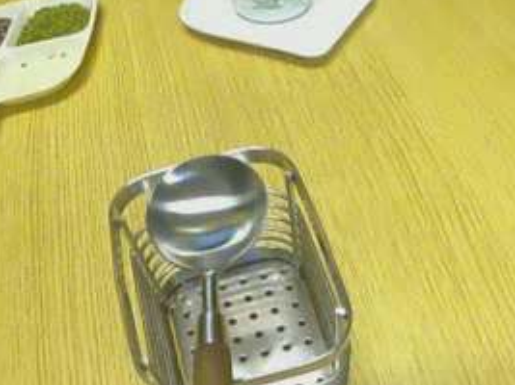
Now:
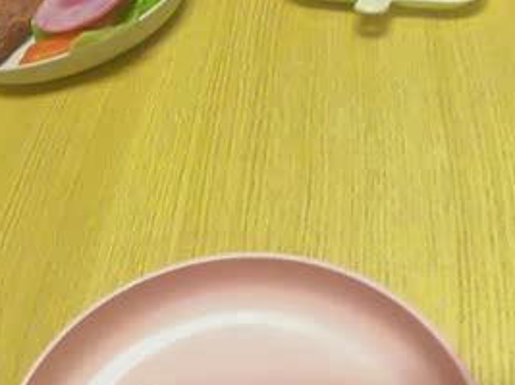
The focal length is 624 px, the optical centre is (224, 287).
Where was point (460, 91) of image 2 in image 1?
[47, 183]
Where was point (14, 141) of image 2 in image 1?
out of view
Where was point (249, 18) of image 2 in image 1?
out of view
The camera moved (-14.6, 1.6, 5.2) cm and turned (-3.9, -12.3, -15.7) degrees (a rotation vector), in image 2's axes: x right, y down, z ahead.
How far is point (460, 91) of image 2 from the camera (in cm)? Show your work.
Match in image 1: (47, 183)
Lens distortion: too large to triangulate
Depth by eye ≈ 34.3 cm
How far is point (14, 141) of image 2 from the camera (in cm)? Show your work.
Match in image 1: out of view, so can't triangulate
Depth by eye ≈ 39.0 cm
